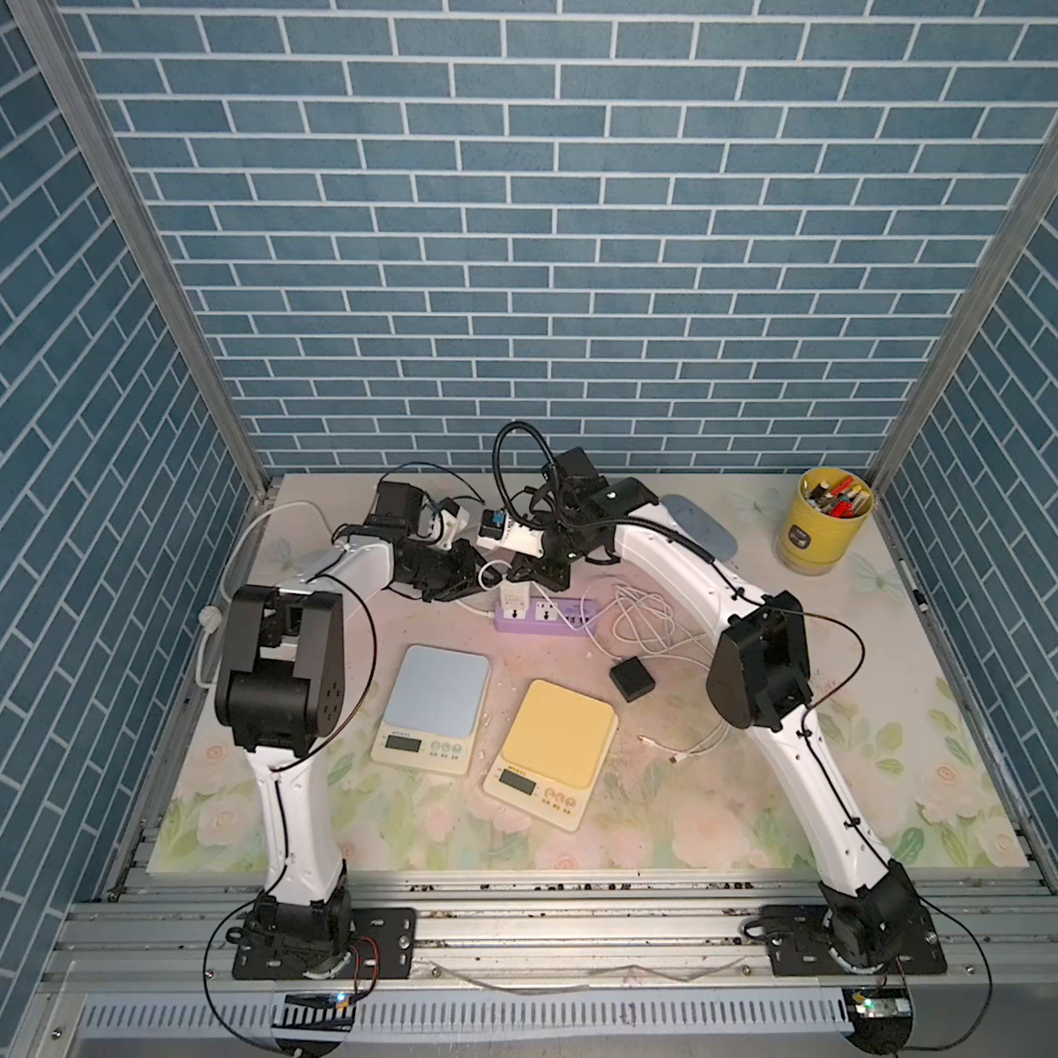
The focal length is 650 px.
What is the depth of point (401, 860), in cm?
81.2
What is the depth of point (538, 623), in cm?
100.8
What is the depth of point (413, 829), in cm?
83.8
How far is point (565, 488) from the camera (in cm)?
82.1
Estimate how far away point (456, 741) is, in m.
0.887
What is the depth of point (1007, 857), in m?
0.826
